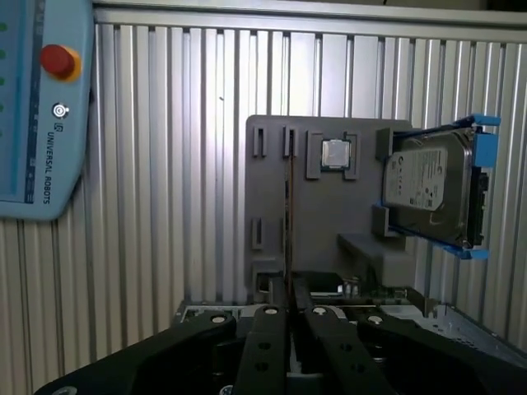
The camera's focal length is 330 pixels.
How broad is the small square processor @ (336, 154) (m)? 0.034 meters.
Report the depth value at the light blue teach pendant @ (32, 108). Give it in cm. 34.5 centimeters.
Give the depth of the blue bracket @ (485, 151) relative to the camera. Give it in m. 0.253 meters.
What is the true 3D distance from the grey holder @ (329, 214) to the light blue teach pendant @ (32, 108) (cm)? 35.4 centimeters.
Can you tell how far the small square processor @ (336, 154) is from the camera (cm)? 38.6 centimeters.
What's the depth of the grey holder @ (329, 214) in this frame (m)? 0.403 meters.
